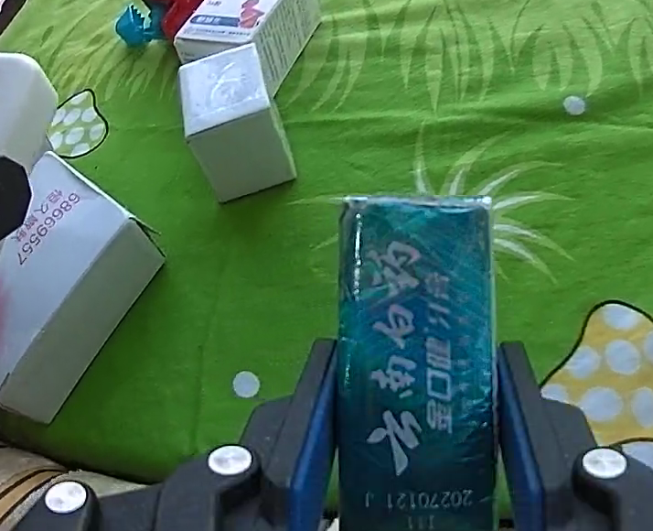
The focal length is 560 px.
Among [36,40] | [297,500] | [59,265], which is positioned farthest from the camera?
[36,40]

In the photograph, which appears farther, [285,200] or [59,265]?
[285,200]

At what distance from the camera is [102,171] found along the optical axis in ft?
0.842

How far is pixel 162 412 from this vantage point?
0.653 ft

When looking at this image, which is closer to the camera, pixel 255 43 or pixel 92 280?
pixel 92 280

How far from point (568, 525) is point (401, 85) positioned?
217 millimetres

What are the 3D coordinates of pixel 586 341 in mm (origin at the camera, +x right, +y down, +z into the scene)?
(90, 28, 181)

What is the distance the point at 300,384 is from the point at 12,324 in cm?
13.9

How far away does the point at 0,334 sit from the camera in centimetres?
18.5

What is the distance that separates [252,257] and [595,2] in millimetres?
227

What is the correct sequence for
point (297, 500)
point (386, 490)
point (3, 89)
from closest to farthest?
point (297, 500) < point (386, 490) < point (3, 89)

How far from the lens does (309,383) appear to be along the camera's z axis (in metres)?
0.104

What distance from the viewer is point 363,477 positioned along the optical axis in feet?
0.335

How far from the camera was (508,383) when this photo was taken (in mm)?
101

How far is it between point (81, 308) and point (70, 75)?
0.177 meters

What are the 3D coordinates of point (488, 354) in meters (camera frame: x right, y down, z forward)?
(0.030, 0.017, 0.103)

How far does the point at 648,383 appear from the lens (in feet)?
0.553

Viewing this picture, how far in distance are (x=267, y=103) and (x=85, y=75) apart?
0.169 m

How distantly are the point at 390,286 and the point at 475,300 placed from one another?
0.016 metres

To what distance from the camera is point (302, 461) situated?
3.35 inches

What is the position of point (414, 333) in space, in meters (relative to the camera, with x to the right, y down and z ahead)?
(0.016, 0.013, 0.105)

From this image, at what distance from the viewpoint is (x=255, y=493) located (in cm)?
8.0

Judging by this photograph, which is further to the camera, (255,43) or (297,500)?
(255,43)
